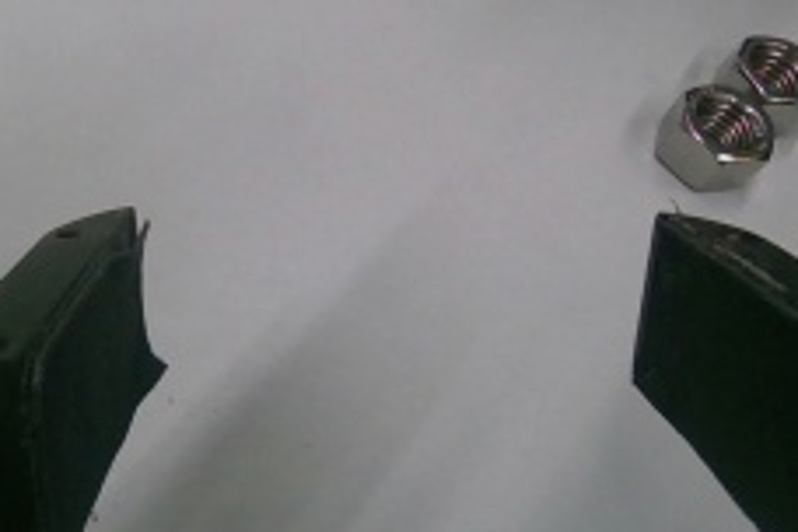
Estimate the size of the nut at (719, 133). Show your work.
Physical span ≈ 2.2 cm
Endpoints: (677, 176), (751, 102)
Span in pixels = √((751 − 677)² + (176 − 102)²) = 105 px
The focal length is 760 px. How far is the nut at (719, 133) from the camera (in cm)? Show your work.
Depth = focal length × physical span ÷ span in pixels = 760 × 2.2 ÷ 105 = 15.9 cm
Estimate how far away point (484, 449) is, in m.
0.140
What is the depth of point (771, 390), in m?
0.072
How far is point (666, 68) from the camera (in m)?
0.190
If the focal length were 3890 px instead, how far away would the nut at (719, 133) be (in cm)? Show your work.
Depth = focal length × physical span ÷ span in pixels = 3890 × 2.2 ÷ 105 = 81.5 cm
